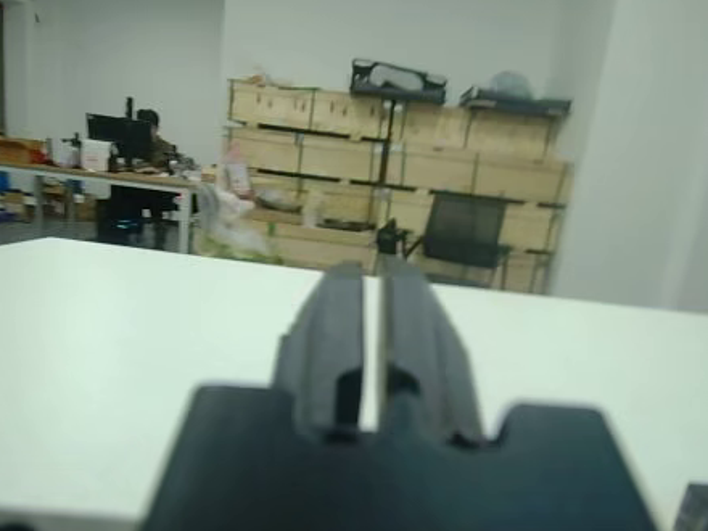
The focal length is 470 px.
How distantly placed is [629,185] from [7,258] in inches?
101.39

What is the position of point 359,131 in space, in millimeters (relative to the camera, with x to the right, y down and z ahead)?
(32, -729, 2669)

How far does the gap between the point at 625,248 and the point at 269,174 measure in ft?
6.187

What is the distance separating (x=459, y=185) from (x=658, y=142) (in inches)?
38.18

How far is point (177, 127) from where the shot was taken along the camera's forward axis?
4006 mm

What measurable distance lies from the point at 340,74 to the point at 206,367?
9.961ft

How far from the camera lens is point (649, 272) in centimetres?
241.3

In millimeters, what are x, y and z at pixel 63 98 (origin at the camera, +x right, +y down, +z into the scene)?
(-2430, -1386, 4166)

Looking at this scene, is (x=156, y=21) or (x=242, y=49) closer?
(x=242, y=49)

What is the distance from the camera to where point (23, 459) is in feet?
0.671

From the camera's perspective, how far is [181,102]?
4.003m

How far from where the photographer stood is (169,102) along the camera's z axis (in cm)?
401.7

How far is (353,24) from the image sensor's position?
3049 millimetres

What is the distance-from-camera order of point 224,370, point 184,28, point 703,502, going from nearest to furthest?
point 703,502, point 224,370, point 184,28

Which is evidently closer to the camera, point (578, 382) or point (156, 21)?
point (578, 382)

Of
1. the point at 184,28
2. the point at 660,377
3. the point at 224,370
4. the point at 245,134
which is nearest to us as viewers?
the point at 224,370

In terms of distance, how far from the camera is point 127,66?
13.281 feet

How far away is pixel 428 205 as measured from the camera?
8.147ft

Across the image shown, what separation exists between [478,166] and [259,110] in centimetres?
123.7

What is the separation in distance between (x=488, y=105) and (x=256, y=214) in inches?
54.48

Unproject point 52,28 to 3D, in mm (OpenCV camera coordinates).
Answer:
(-2453, -1923, 4078)

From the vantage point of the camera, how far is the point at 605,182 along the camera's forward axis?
7.903 ft
